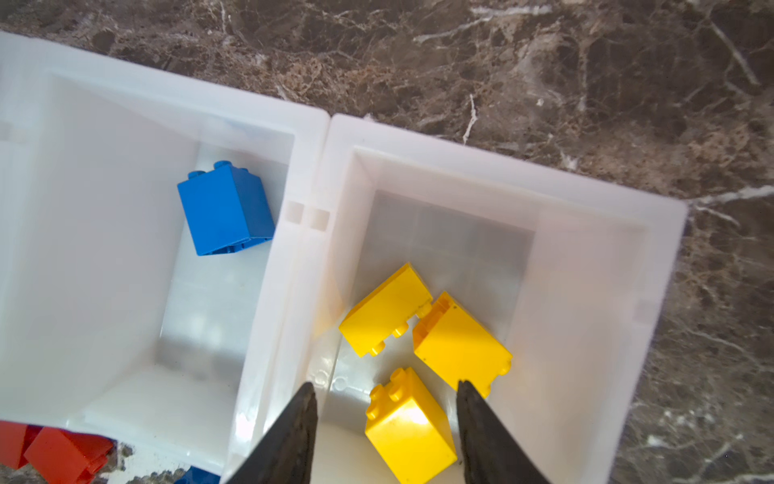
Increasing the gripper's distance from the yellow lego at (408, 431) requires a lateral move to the left.
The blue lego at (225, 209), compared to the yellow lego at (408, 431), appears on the left side in the image.
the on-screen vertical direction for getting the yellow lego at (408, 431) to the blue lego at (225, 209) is up
